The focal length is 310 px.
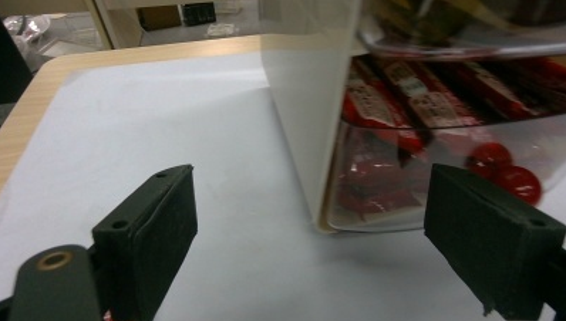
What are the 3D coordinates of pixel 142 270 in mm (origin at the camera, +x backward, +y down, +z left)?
(-65, 23, 29)

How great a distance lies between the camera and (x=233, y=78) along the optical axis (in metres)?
0.27

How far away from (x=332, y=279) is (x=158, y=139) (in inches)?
5.69

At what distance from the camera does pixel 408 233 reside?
160mm

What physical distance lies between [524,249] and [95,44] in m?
1.93

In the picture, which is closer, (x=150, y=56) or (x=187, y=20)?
(x=150, y=56)

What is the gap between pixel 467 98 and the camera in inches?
4.92

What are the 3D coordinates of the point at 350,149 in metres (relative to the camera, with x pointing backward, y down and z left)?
(-0.106, -0.004, -0.023)

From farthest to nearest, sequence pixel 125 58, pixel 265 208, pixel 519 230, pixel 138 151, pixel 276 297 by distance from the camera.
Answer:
pixel 125 58 → pixel 138 151 → pixel 265 208 → pixel 276 297 → pixel 519 230

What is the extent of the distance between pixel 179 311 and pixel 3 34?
1197 millimetres

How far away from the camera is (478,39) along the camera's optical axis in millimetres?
80

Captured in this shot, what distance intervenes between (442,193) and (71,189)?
19.3 cm

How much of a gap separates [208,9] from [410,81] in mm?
2059

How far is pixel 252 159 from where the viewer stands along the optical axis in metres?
0.20

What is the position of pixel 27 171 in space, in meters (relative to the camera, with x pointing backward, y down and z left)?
(-0.191, 0.007, 0.157)

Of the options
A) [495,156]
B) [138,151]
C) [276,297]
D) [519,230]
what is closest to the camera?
[519,230]

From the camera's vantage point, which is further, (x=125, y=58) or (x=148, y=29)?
(x=148, y=29)

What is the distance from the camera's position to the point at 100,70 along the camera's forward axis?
0.28 meters

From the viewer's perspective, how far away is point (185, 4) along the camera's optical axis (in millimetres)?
1862

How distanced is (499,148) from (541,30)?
0.04 metres

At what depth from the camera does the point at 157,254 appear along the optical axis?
0.236ft

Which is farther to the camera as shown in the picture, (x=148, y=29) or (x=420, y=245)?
(x=148, y=29)

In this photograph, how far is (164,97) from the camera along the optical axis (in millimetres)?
246
